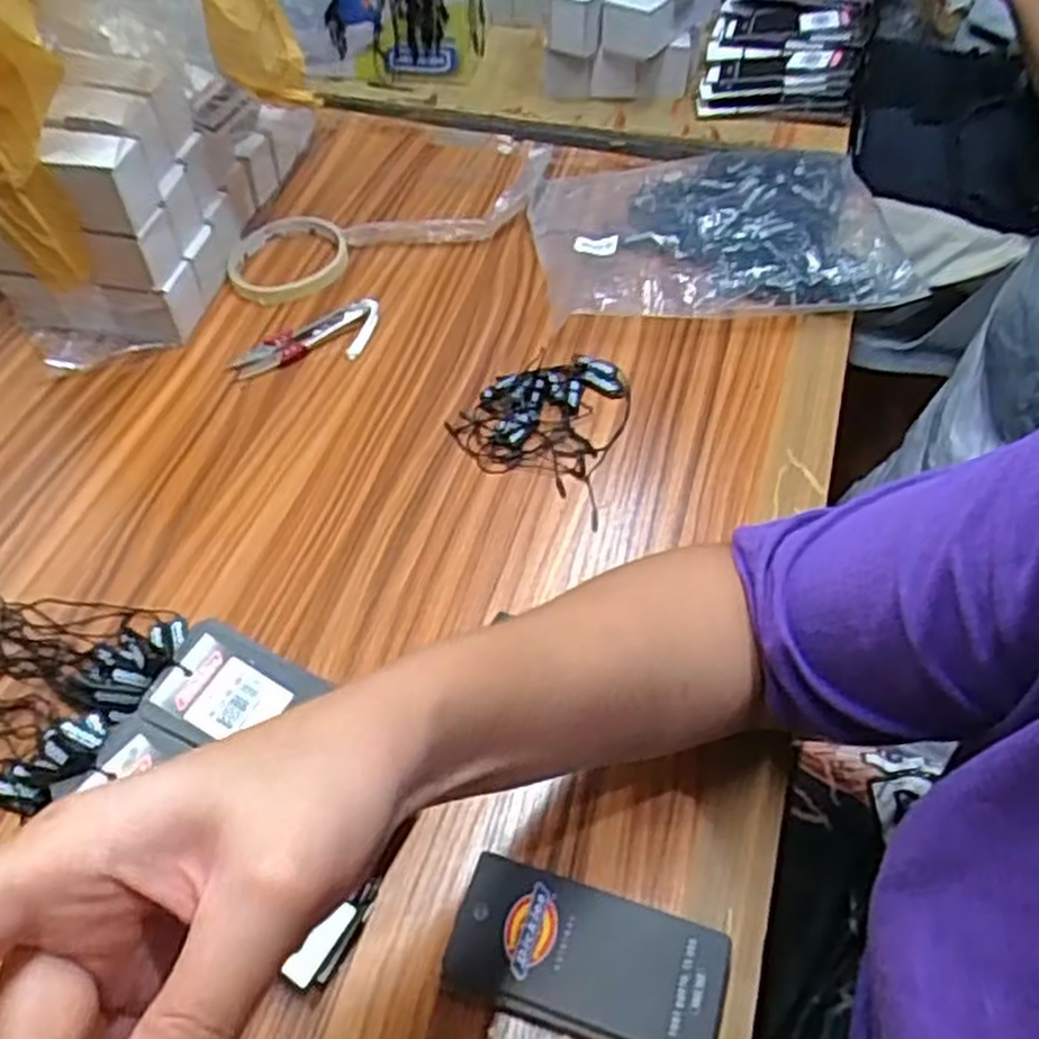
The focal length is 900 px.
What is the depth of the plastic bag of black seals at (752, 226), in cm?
65.8
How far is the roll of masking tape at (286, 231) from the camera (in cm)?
65.3
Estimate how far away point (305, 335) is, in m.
0.599
